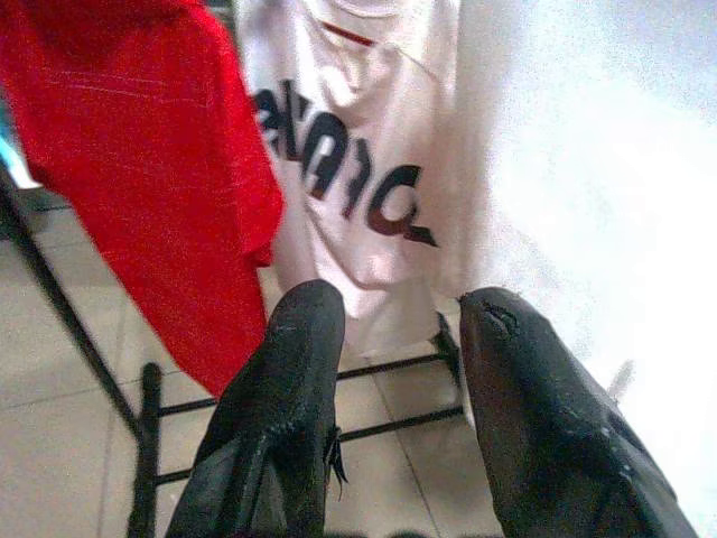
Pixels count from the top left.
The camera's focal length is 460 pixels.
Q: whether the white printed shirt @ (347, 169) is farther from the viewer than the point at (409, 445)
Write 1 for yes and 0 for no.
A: 0
